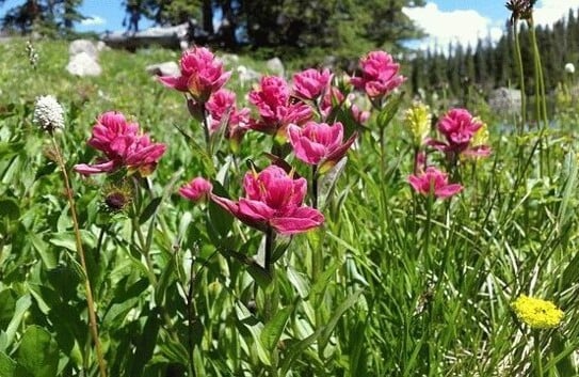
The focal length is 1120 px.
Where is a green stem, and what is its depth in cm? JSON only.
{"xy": [540, 96], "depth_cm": 76.9}
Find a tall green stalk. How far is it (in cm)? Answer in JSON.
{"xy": [520, 77], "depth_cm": 73.8}
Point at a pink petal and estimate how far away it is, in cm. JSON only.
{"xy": [298, 221], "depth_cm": 50.3}
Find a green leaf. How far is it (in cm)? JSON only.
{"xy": [317, 334], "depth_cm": 52.9}
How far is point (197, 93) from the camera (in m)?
0.654
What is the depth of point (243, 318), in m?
0.553
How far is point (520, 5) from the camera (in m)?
0.672
